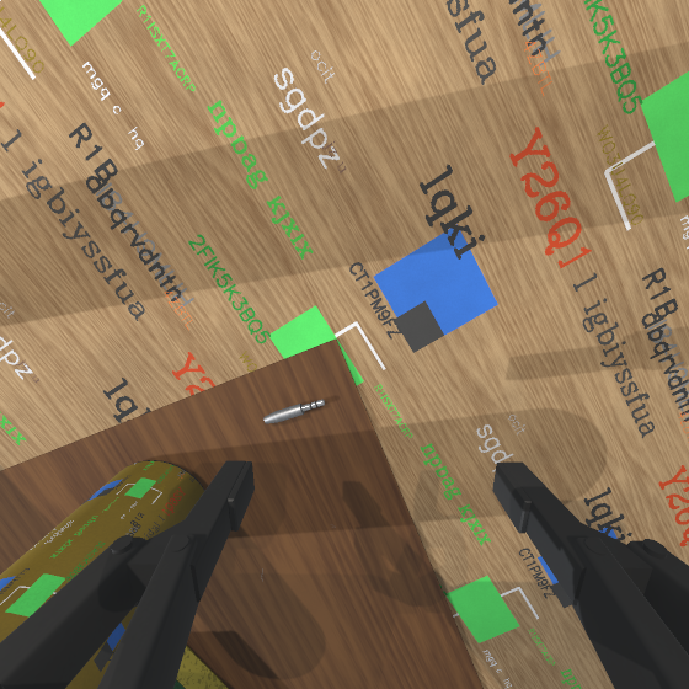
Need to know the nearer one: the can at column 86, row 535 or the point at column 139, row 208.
the can at column 86, row 535
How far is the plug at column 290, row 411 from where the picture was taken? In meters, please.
roughly 0.181 meters
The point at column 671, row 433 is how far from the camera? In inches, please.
roughly 7.4 inches
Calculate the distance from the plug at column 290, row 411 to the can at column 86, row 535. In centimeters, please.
roughly 10.5 centimeters
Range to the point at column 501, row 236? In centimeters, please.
roughly 16.5 centimeters
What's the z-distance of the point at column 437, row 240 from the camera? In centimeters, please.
roughly 16.6 centimeters
